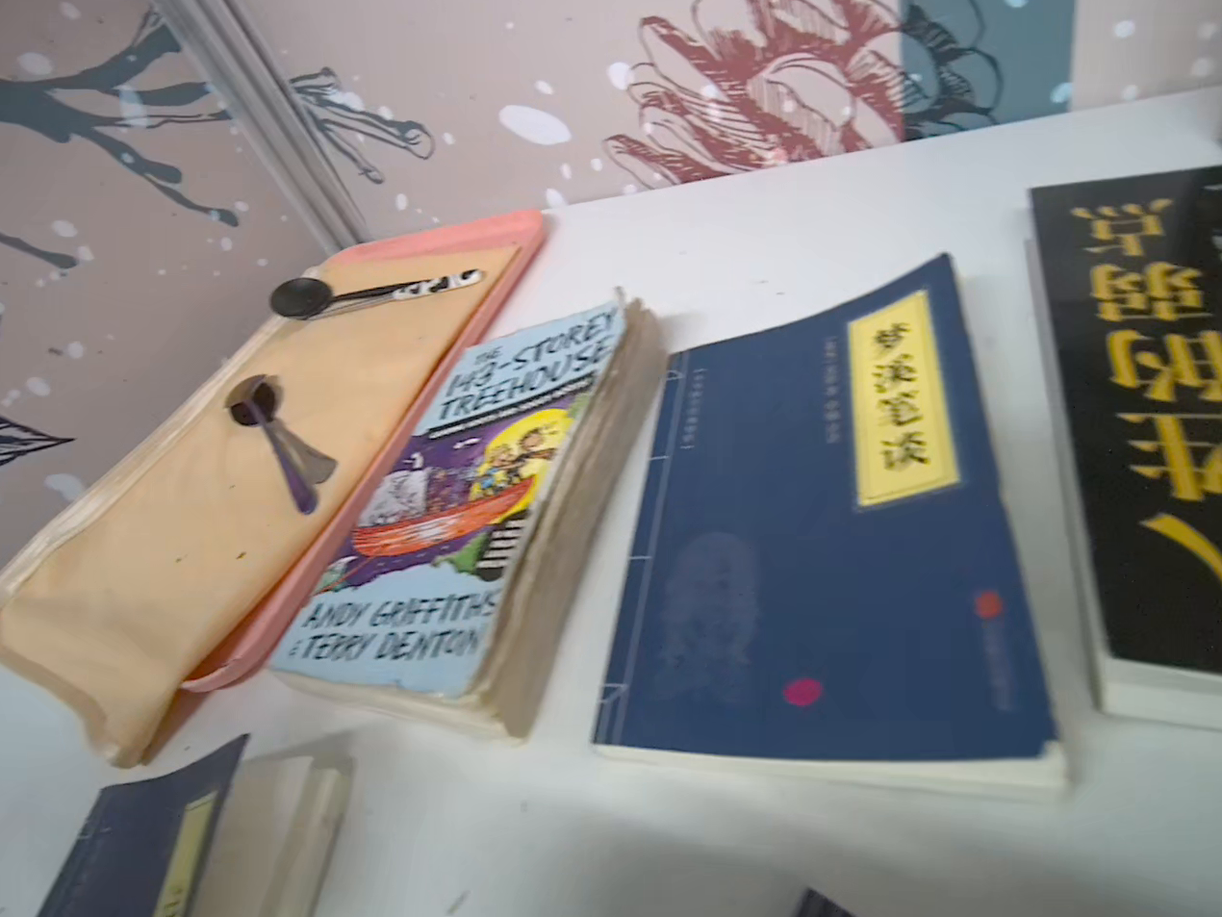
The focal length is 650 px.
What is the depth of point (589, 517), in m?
0.26
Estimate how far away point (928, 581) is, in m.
0.18
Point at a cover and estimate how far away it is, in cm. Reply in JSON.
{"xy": [398, 617], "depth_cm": 24.0}
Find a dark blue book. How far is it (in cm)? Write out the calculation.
Position in the image: (827, 637)
Edge pixels: (620, 609), (1006, 521)
Size in the image = √((1006 − 620)² + (609 − 521)²) = 396 px
Actual size ≈ 11.7 cm
Distance from the camera = focal length × actual size / size in the image = 650 × 11.7 / 396 = 19.2 cm
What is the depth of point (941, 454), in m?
0.20
